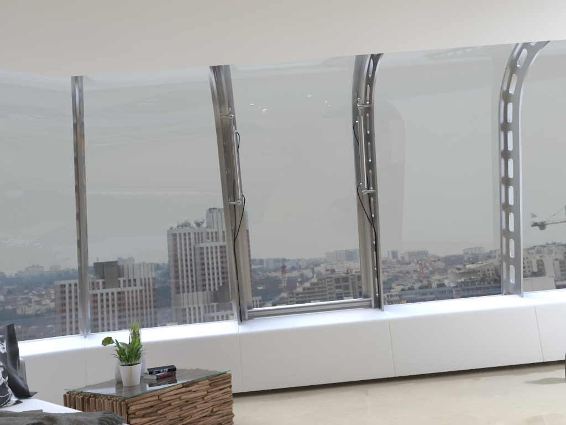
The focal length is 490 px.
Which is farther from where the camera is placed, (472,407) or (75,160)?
(75,160)

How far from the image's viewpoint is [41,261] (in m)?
5.10

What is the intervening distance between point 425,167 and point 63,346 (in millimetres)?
4206

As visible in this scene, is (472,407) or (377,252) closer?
(472,407)

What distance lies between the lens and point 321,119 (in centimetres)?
524

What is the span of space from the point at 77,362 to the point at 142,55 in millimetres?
3056

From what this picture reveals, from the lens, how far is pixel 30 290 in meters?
5.08

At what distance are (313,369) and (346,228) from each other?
1.53 m

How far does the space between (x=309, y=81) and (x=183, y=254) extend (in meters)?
2.29

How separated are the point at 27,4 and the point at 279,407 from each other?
3.65m

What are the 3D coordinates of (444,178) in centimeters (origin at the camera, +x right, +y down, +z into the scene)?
(178, -38, 541)

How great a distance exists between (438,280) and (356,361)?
140 cm

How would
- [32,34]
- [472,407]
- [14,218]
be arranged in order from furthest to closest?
[14,218], [472,407], [32,34]

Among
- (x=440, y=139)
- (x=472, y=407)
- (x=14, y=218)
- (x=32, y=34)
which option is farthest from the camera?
(x=440, y=139)

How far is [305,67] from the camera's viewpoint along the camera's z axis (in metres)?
4.87

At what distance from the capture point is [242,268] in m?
5.20

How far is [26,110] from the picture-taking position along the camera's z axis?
4.78 meters

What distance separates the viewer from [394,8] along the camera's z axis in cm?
344

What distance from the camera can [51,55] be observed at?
3645mm

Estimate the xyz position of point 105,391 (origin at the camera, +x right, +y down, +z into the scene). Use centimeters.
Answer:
(-129, 130, 355)

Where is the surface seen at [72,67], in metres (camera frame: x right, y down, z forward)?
(-1.65, -1.14, 3.86)

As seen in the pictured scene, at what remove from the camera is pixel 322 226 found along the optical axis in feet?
17.8

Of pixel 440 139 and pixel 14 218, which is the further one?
pixel 440 139
